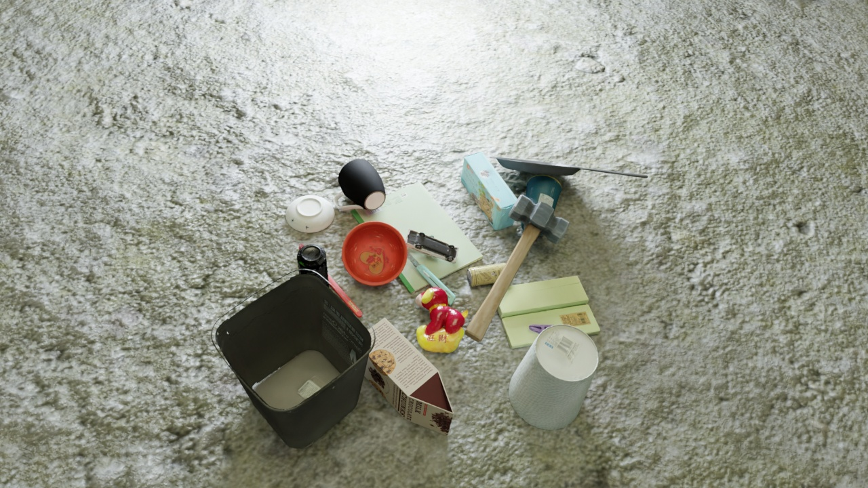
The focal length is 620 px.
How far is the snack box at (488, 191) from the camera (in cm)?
138.2
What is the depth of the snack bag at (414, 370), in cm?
107.0
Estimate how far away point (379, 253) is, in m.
1.225
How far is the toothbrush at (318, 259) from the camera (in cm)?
123.6
